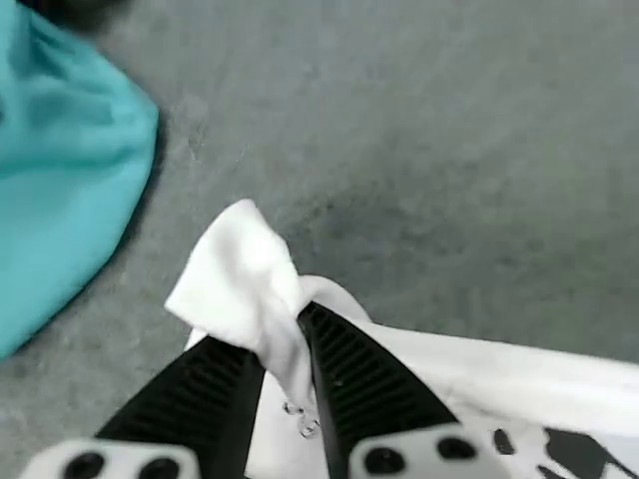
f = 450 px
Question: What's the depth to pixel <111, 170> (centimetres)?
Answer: About 26.5 centimeters

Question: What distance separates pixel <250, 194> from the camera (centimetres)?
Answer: About 29.2 centimeters

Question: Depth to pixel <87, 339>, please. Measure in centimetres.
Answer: About 26.4 centimeters

